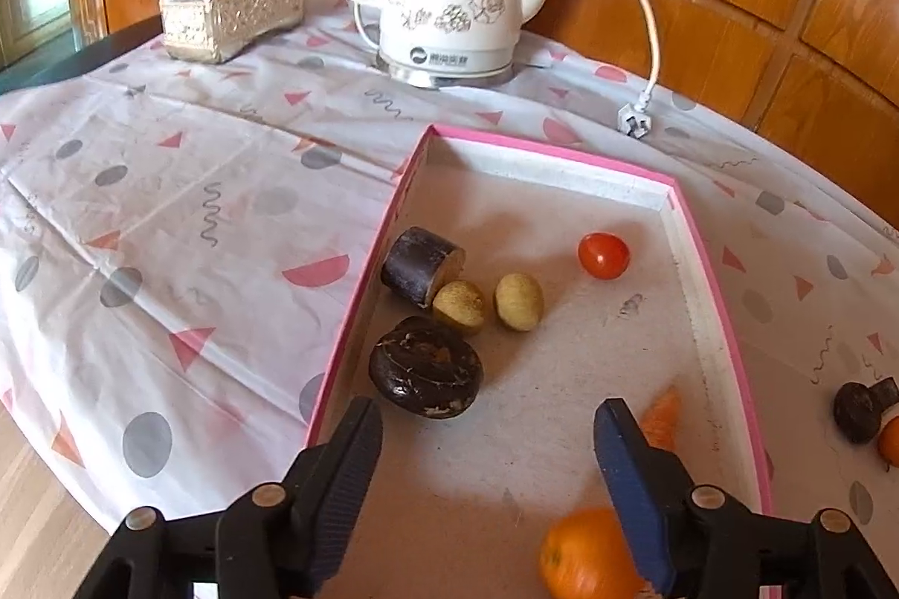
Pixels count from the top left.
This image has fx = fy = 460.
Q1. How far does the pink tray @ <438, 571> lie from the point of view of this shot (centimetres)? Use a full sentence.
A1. The z-distance from the camera to the pink tray @ <438, 571> is 14.8 centimetres.

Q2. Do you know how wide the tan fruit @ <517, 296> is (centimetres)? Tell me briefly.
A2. The true width of the tan fruit @ <517, 296> is 2.4 centimetres.

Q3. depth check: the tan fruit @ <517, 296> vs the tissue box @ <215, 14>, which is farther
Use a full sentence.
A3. Comparing the tan fruit @ <517, 296> with the tissue box @ <215, 14>, the object at greater depth is the tissue box.

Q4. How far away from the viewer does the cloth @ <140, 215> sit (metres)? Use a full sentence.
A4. The estimated depth of the cloth @ <140, 215> from the camera is 0.245 metres.

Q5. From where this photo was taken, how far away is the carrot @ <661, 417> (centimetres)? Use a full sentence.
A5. Seen from the camera, the carrot @ <661, 417> lies at a depth of 19.1 centimetres.

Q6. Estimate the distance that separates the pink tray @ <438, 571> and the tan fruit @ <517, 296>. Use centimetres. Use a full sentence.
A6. The direct distance between the pink tray @ <438, 571> and the tan fruit @ <517, 296> works out to 13.0 centimetres.

